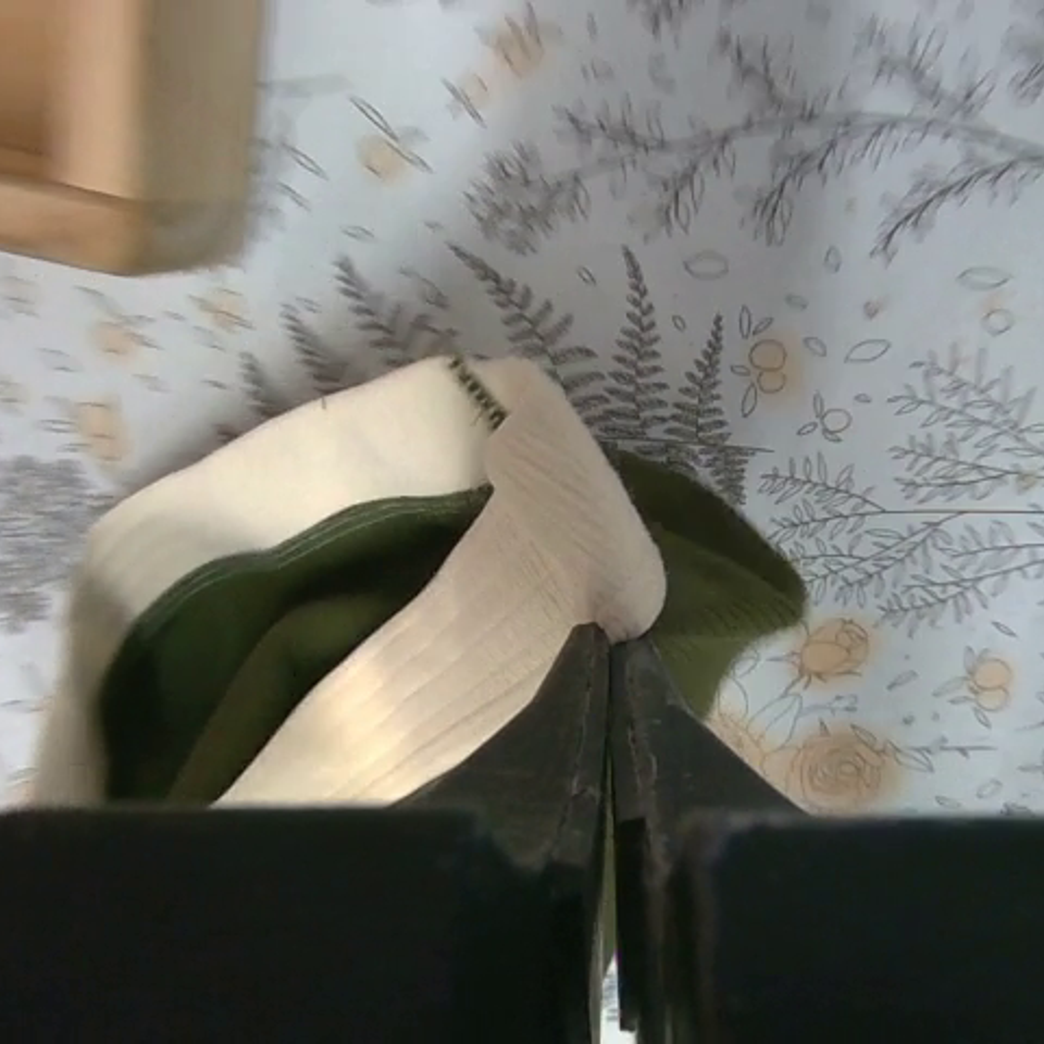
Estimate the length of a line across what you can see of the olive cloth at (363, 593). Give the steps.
Actual size ≈ 19.5 cm
Opposite edges: (62, 681), (710, 494)
Apparent size = √((710 - 62)² + (681 - 494)²) = 674 px
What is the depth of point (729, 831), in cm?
3.4
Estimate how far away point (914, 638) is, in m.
0.261
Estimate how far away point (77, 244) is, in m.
0.187
